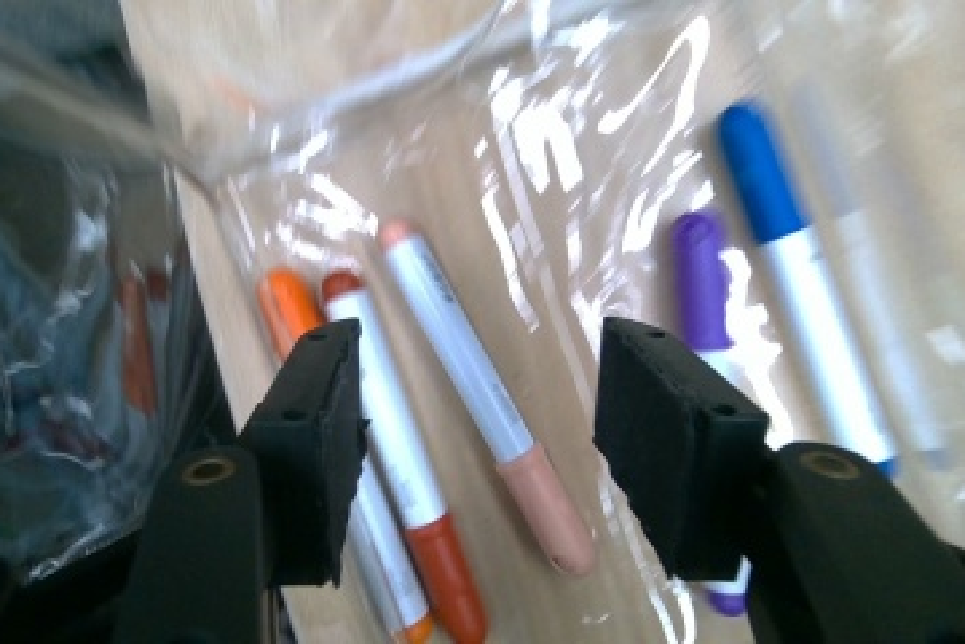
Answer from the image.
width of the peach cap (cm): 1.5
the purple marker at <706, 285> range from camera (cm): 19.2
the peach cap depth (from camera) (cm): 19.7
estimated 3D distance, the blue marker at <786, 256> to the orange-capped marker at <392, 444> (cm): 14.4
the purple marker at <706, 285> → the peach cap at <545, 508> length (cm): 9.2
